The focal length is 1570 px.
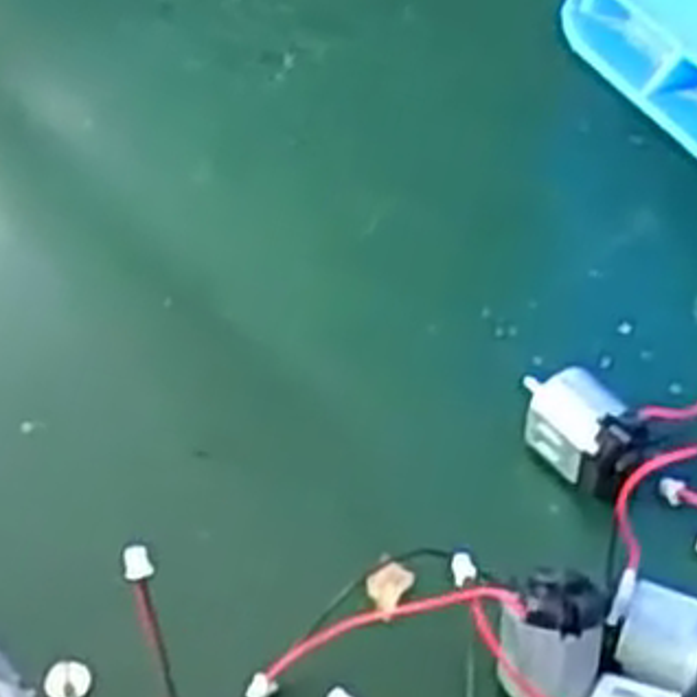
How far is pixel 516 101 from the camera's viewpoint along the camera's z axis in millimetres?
407

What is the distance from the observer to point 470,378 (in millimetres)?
354

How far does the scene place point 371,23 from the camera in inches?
16.78

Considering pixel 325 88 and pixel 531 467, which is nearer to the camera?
pixel 531 467

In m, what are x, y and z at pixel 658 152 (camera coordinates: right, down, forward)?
(0.075, -0.047, 0.372)

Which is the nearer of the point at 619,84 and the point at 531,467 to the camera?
the point at 531,467

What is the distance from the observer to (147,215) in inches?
15.03

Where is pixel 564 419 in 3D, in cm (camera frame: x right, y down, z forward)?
(4.5, 1.5, 32.6)

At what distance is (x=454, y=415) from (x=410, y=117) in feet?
0.32

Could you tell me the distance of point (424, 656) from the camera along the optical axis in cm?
30.6

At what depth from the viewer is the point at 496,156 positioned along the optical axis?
15.62 inches

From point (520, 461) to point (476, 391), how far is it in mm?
22

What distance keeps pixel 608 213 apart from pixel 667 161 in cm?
1.9

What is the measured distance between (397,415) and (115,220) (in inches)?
3.48

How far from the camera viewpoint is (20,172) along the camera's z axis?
40.0cm

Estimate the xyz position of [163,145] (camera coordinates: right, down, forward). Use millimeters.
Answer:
(-48, -52, 404)

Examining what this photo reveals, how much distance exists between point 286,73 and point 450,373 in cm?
10.8

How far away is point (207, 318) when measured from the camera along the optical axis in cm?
36.2

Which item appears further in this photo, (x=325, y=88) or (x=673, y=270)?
(x=325, y=88)

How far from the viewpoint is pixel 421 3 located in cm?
43.2

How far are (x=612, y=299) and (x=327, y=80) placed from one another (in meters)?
0.11
